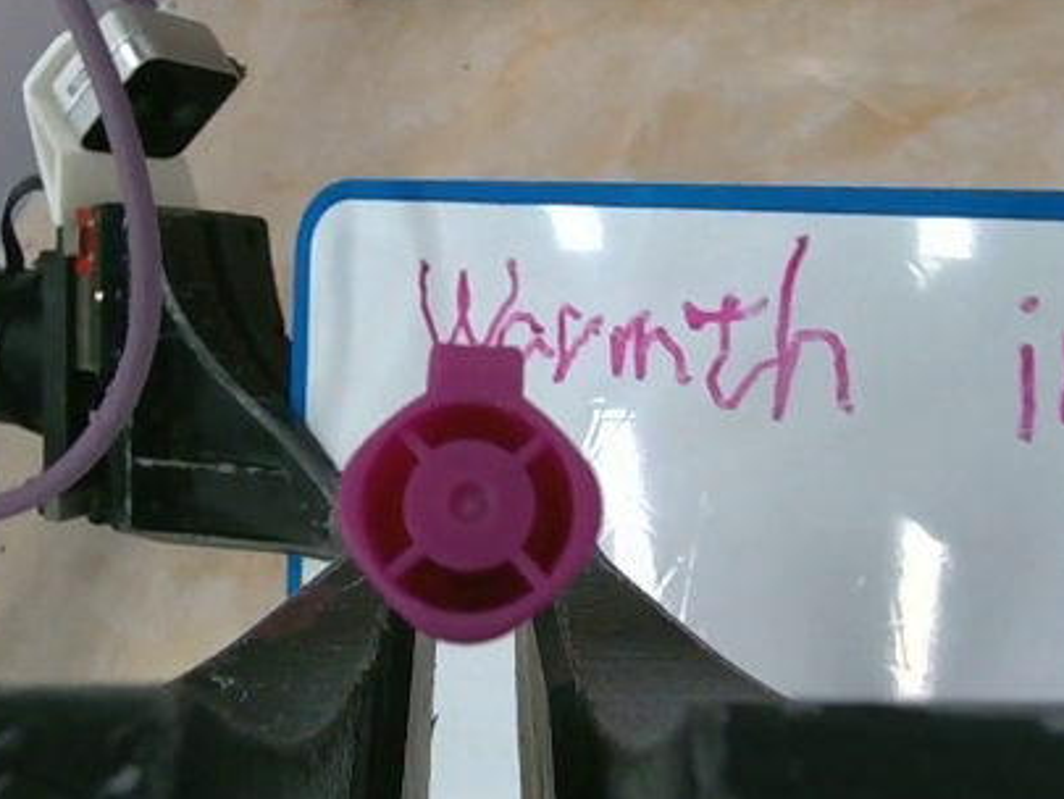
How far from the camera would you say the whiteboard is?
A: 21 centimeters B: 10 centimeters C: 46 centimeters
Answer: A
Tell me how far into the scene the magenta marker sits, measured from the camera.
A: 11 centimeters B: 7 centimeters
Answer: B
